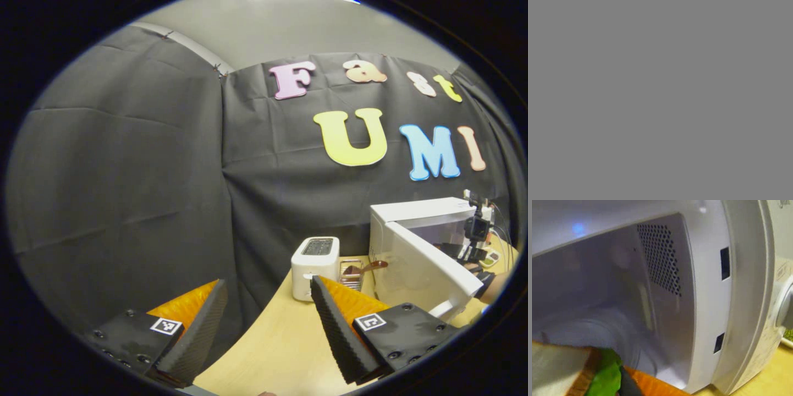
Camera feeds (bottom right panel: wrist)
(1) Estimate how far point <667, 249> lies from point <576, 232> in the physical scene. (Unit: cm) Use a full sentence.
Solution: As the crow flies, point <576, 232> to point <667, 249> is 7.0 cm.
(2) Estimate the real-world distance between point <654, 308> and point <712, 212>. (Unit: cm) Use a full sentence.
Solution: The Euclidean distance from point <654, 308> to point <712, 212> measures 11.5 cm.
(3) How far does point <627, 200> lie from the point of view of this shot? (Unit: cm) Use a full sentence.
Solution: Relative to the camera, point <627, 200> sits at a depth of 7.7 cm.
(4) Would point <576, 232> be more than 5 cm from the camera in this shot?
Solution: yes
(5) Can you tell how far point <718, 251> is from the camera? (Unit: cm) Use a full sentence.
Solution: Measured from the camera, point <718, 251> is 11.9 cm away.
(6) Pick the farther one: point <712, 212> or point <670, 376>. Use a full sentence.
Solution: When point <712, 212> and point <670, 376> are compared by camera distance, the farther is point <670, 376>.
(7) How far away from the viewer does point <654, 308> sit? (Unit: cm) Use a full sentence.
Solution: The camera is separated from point <654, 308> by 19.0 cm.
